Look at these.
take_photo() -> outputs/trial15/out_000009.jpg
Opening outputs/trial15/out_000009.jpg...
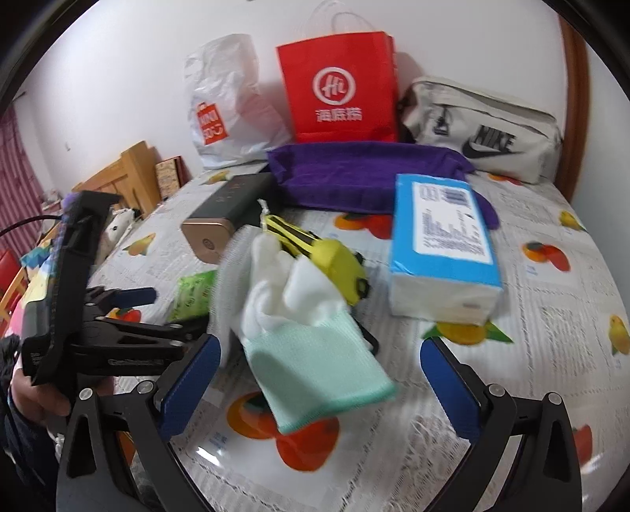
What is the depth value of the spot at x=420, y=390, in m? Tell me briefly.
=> It's roughly 0.148 m from the lens.
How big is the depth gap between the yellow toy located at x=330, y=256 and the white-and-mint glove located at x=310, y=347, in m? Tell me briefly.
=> The gap is 0.024 m.
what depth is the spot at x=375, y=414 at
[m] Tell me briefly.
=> 0.142 m.
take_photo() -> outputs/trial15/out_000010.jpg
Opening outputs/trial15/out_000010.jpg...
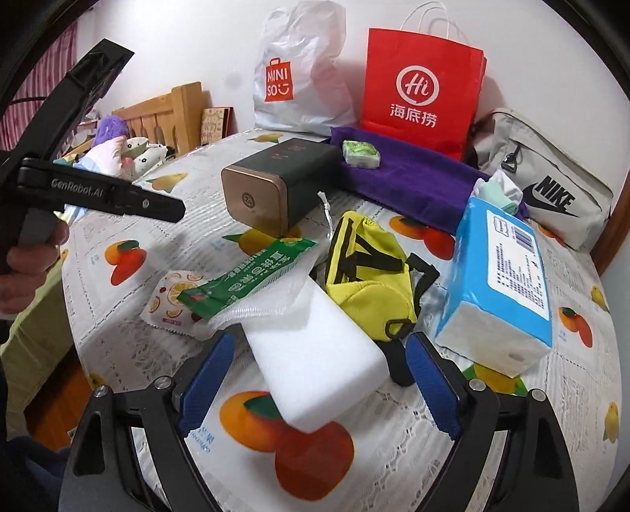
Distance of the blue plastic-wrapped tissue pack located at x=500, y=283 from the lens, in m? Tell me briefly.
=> That's 0.132 m.
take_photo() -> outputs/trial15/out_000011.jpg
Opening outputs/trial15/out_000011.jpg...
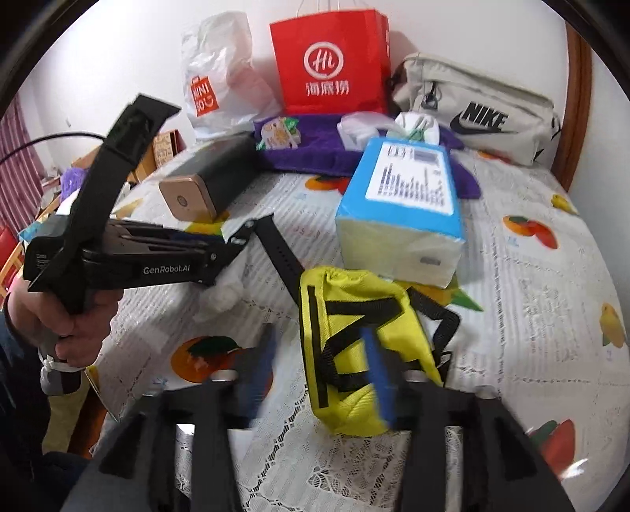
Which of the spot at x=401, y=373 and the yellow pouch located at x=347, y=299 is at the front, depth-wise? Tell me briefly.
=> It's the spot at x=401, y=373.
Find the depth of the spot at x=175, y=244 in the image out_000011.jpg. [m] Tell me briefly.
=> That's 0.143 m.
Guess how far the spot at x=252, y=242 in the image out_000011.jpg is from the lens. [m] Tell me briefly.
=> Somewhere near 0.231 m.
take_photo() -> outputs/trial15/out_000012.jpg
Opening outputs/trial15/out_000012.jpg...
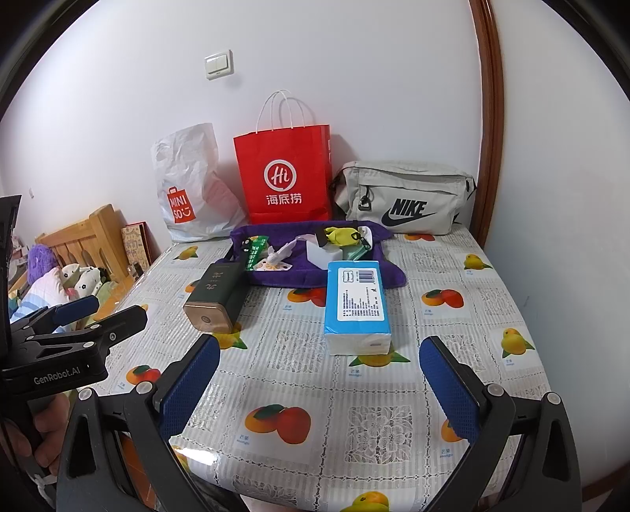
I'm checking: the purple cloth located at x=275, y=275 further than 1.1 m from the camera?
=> no
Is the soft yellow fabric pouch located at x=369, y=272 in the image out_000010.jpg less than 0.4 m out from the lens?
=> yes
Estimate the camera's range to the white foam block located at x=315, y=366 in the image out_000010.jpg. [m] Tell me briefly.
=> Approximately 0.096 m.
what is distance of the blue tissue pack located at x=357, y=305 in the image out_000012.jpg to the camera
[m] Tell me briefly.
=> About 0.336 m.
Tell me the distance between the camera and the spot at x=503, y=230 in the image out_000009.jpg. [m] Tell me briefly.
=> Roughly 0.255 m.
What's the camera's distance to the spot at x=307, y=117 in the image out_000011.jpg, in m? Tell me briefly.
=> It's about 0.430 m away.
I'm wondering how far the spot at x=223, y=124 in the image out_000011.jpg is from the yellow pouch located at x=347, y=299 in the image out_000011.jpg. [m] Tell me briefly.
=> Somewhere around 0.534 m.
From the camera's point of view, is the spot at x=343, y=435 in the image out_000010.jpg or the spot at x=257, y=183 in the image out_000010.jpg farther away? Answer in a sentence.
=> My answer is the spot at x=257, y=183 in the image out_000010.jpg.
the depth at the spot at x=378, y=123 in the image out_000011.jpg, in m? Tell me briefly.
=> 0.275 m or so.
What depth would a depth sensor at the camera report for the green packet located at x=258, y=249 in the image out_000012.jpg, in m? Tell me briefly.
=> Estimated at 0.529 m.
